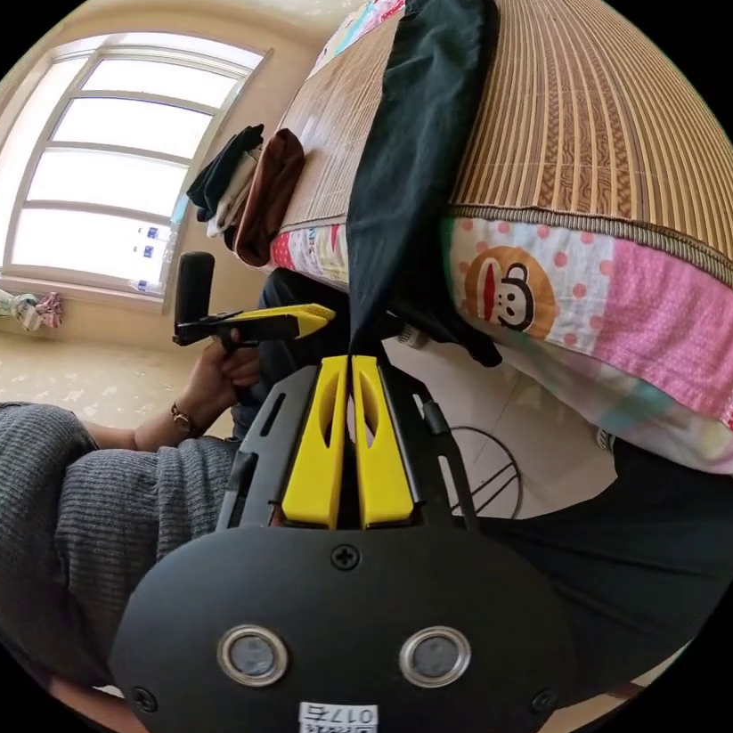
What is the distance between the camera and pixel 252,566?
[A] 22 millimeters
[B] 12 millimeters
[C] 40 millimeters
C
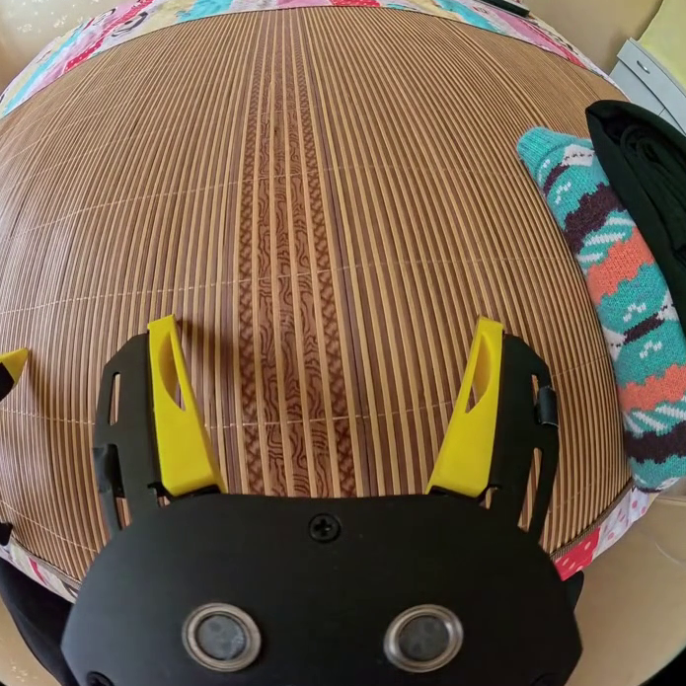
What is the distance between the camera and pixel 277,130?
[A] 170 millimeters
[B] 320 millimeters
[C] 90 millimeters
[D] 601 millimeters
A
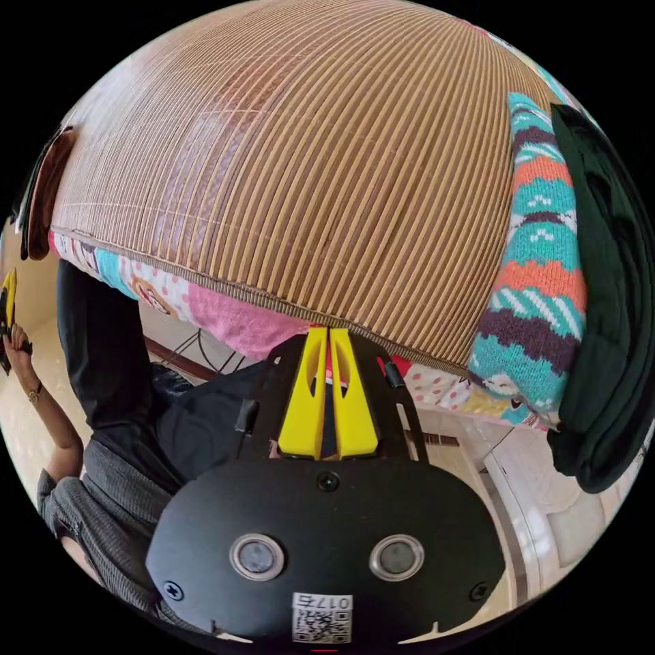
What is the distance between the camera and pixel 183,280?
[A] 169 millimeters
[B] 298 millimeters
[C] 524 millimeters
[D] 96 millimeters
A
